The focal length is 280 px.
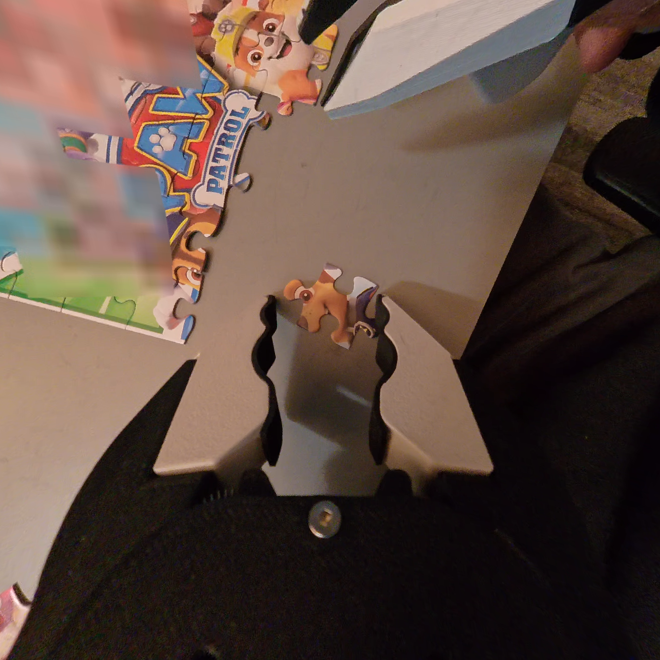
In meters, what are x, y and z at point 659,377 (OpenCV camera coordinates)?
(0.178, 0.026, 0.149)

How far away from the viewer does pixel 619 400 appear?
149 millimetres

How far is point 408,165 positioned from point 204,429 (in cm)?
17.1

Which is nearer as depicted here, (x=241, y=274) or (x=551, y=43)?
(x=551, y=43)

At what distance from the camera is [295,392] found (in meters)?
0.147

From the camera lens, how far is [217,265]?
0.510 ft

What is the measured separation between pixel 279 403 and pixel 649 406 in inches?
7.56

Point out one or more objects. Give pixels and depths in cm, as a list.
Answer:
- grey table [357, 178]: 16.1 cm

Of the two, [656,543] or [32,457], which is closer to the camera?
[656,543]

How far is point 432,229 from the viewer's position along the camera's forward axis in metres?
0.158

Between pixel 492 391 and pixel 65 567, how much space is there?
0.214 m

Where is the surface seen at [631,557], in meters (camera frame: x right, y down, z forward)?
(0.128, 0.097, 0.118)

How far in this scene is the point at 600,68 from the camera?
0.101 meters

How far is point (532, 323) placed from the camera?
206 millimetres

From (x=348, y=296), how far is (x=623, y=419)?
0.514ft

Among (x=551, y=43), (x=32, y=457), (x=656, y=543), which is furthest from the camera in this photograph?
(x=32, y=457)

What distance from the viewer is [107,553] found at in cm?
4.9

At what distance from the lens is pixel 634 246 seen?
232mm
